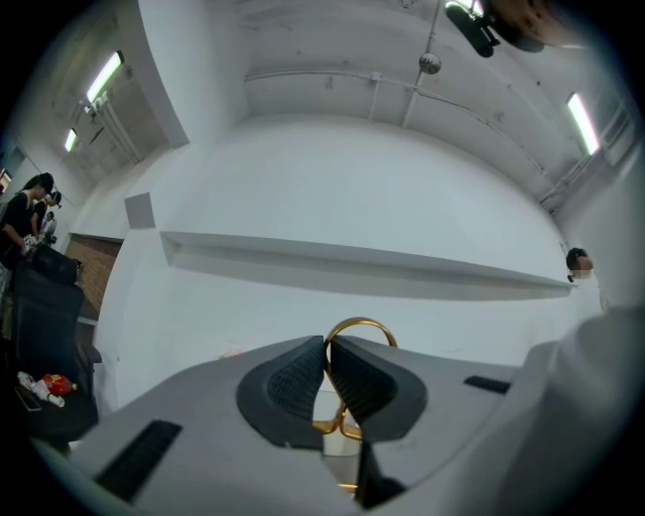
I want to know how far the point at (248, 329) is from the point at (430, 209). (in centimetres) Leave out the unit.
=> 107.0
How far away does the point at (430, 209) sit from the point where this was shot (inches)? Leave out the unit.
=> 27.4
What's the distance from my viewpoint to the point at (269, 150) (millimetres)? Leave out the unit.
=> 888
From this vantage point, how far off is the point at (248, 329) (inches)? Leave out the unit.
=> 23.0
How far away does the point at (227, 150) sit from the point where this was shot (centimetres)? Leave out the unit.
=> 92.0
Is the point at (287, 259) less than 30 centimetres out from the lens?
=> No
